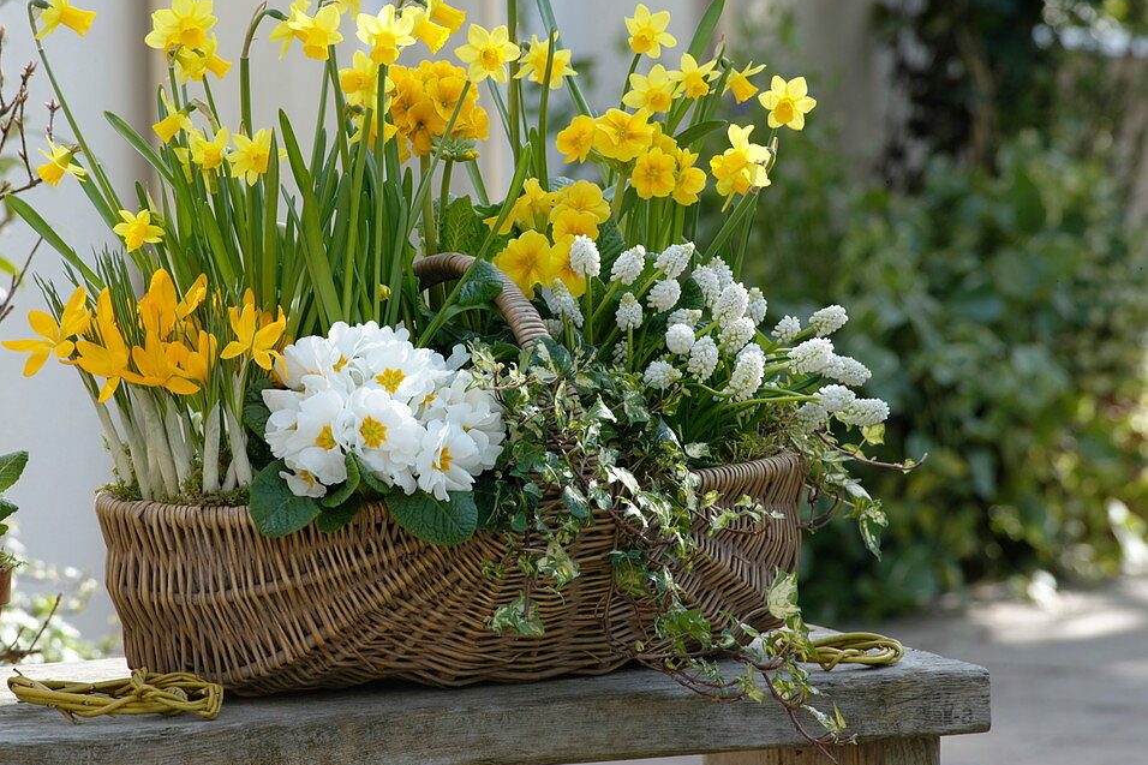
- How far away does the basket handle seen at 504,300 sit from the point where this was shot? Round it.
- ~1.6 metres
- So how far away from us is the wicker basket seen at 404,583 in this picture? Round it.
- ~1.5 metres
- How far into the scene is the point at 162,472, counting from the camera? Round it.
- ~1.6 metres
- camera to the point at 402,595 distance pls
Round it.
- ~1.5 metres
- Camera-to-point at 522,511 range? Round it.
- ~1.5 metres
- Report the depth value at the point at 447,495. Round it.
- ~1.5 metres
